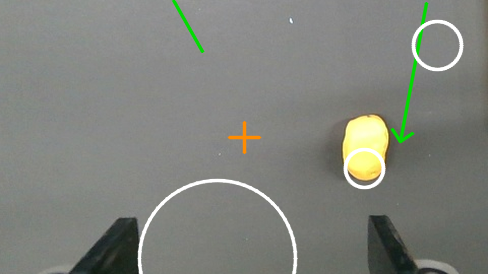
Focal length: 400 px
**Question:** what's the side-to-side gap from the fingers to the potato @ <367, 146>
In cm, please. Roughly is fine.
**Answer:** right: 13

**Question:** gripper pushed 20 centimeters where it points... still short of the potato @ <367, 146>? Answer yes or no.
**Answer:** Yes.

